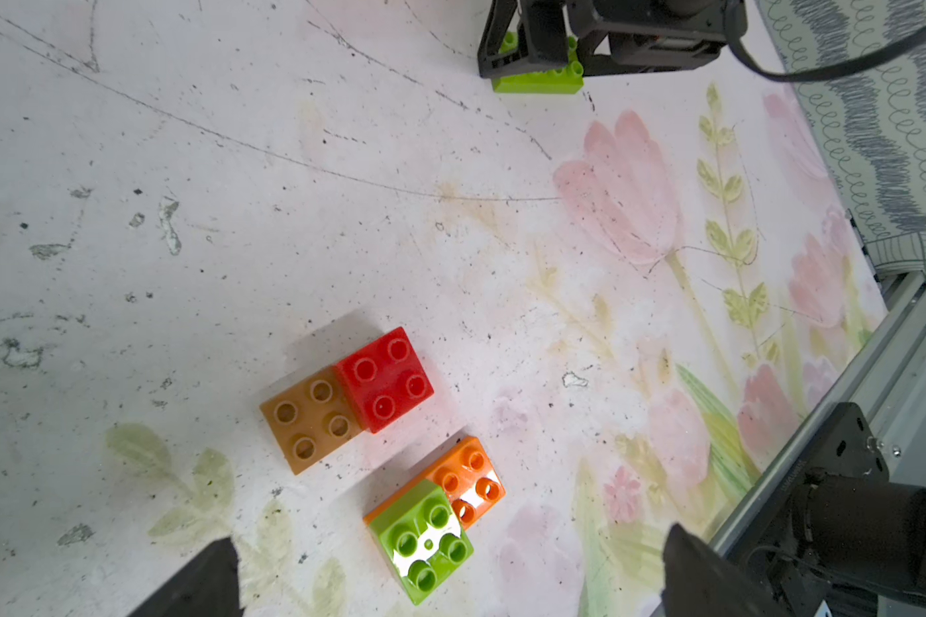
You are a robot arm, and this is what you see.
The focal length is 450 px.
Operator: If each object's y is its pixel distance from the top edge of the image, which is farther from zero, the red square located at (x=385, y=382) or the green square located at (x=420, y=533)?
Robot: the green square
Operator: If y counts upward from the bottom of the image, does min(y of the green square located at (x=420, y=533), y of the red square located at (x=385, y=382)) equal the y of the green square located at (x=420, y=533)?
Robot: yes
